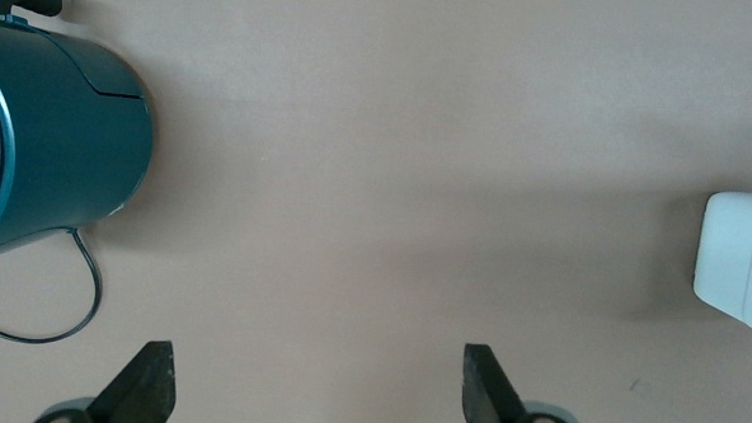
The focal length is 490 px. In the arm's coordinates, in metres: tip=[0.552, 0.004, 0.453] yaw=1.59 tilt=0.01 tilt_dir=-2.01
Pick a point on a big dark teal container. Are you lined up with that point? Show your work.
Big dark teal container: pixel (45, 120)
Going straight down, the gripper lands at: (346, 209)
Offset right in the image ≈ -0.243 m
Offset up in the image ≈ 0.106 m
Image right, in the arm's axes = (cos(yaw), sin(yaw)) = (cos(1.59), sin(1.59)) = (-0.019, 1.000)
Image up, in the arm's axes = (-sin(yaw), cos(yaw)) = (-1.000, -0.019)
Move = offset right × image right + offset up × image up = -0.243 × (-0.019, 1.000) + 0.106 × (-1.000, -0.019) = (-0.101, -0.245) m
Goal = tip + move = (0.552, 0.004) + (-0.101, -0.245) = (0.451, -0.241) m
Distance to move = √((-0.101)² + (-0.245)²) = 0.265 m
Lined up (within 0.02 m)? 0.265 ≥ 0.02, so no
